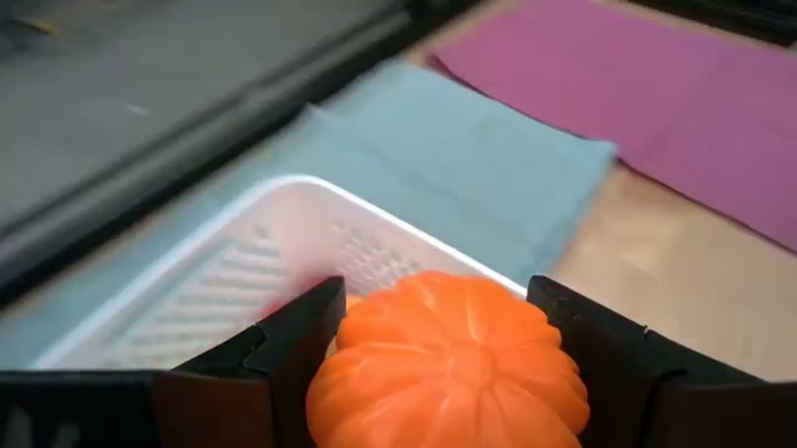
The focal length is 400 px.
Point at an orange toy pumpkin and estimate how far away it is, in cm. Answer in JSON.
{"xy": [448, 362], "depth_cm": 6.4}
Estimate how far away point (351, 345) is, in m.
0.075
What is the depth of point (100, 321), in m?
0.145
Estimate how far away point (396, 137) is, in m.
0.331
